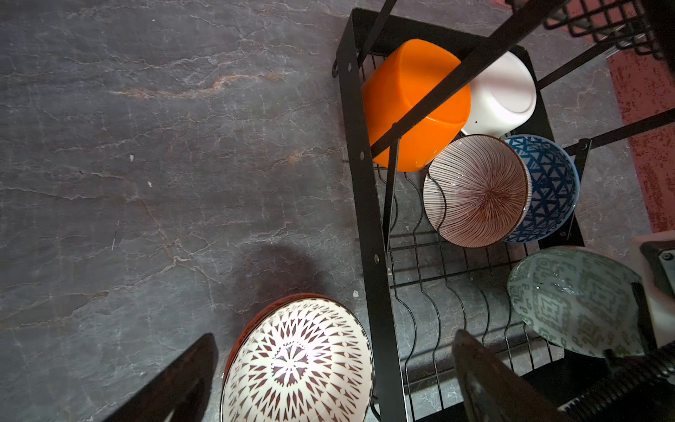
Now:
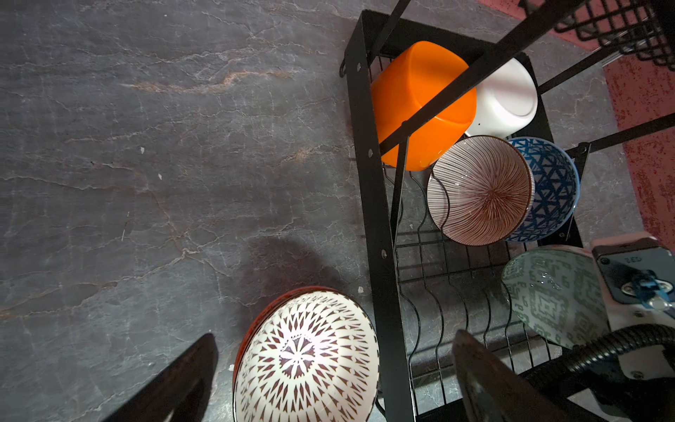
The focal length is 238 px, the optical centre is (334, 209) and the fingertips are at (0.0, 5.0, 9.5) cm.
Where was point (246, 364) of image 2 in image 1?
[235, 374]
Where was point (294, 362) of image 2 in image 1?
[287, 370]
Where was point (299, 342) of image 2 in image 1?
[292, 349]
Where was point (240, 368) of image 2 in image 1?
[227, 380]
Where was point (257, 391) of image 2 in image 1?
[247, 400]
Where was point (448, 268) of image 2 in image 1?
[446, 270]
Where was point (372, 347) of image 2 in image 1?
[364, 354]
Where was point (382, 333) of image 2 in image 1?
[377, 338]
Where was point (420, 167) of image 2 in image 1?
[415, 168]
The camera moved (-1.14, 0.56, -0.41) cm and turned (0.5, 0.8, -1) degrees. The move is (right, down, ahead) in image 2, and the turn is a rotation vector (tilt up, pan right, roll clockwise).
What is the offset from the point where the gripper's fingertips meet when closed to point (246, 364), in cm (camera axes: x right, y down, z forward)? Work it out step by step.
Same point in image 1: (235, 374)
Lens distortion: small
With the camera's turn undone = (235, 374) rotated by (-0.5, -0.8, 1) degrees = (228, 376)
Shift in x = 228 − 246 = -18 px
Pixels from centre = 228 − 334 = -106 px
Depth = (focal length × move right − pixels from centre × move ahead) ÷ shift = (238 × (-1.14) − (-106) × (-0.41)) ÷ (-18) = (-271.32 − 43.46) ÷ (-18) = -314.78 ÷ (-18) = 17.5 cm
Right of the camera ≈ -6.5 cm
Down from the camera ≈ 10.7 cm
Offset = (right, down, depth) − fingertips = (-6.5, 10.7, 17.5) − (0.0, 5.0, 9.5) = (-6.5, 5.7, 8.0) cm
Would closing now pinch that exact spot? no
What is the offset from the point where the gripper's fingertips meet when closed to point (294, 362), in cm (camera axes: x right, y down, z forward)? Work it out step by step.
Same point in image 1: (287, 370)
Lens distortion: small
With the camera's turn undone = (287, 370) rotated by (-0.5, -0.8, 1) degrees = (280, 373)
Shift in x = 280 − 294 = -14 px
Pixels from centre = 280 − 334 = -54 px
Depth = (focal length × move right − pixels from centre × move ahead) ÷ shift = (238 × (-1.14) − (-54) × (-0.41)) ÷ (-14) = (-271.32 − 22.14) ÷ (-14) = -293.46 ÷ (-14) = 21.0 cm
Right of the camera ≈ -3.5 cm
Down from the camera ≈ 12.7 cm
Offset = (right, down, depth) − fingertips = (-3.5, 12.7, 21.0) − (0.0, 5.0, 9.5) = (-3.5, 7.7, 11.5) cm
Would closing now pinch that exact spot? no
